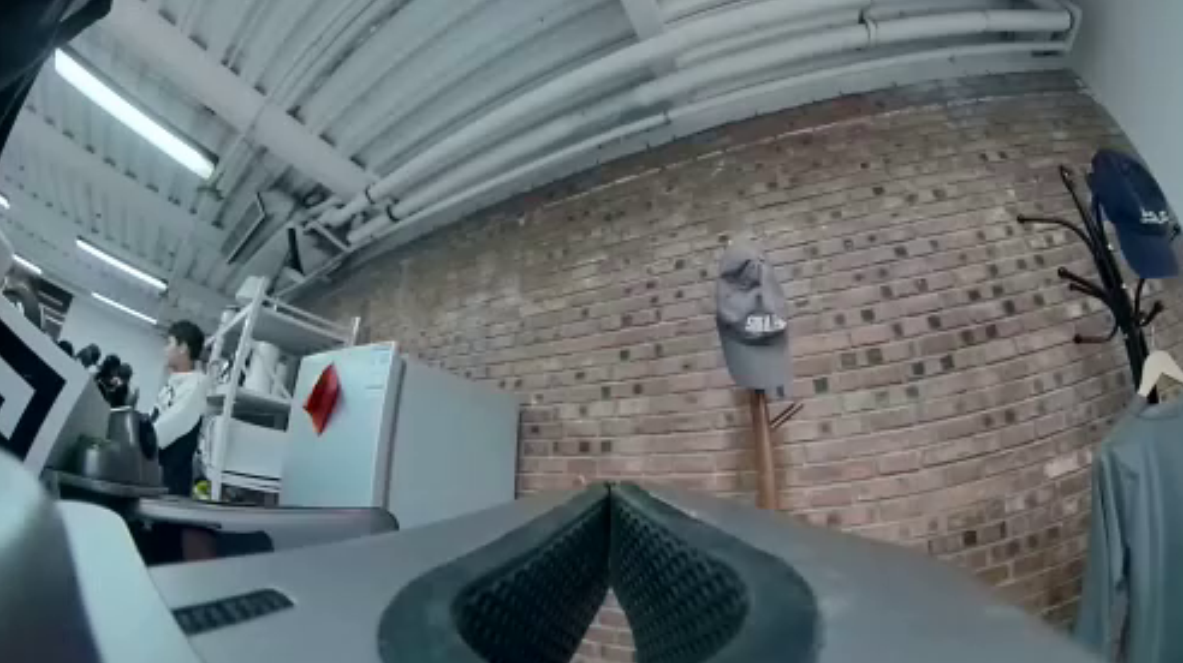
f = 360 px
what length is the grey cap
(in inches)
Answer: 10.6 inches
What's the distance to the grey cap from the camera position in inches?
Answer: 24.2 inches
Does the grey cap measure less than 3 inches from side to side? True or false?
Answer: False
